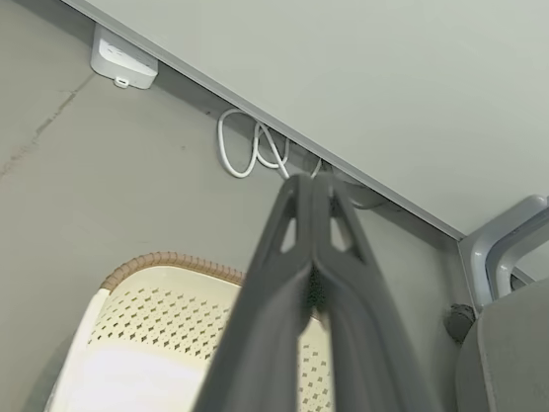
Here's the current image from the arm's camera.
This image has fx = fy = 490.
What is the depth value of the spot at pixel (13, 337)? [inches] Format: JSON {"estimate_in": 19.2}
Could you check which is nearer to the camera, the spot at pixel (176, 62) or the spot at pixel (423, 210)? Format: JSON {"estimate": "spot at pixel (176, 62)"}
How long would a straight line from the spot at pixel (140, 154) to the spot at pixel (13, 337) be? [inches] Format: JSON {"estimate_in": 11.2}
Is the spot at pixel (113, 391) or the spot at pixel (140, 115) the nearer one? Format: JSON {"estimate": "spot at pixel (113, 391)"}
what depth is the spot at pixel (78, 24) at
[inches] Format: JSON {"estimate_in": 29.5}
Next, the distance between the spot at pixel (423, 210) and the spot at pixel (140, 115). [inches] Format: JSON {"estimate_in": 20.3}
